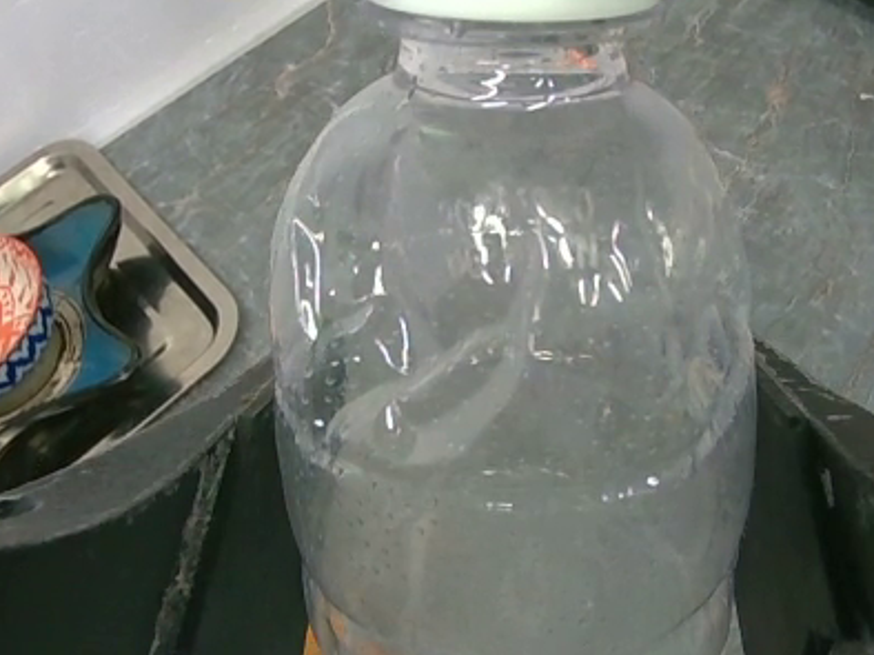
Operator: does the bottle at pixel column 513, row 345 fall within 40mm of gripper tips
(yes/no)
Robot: no
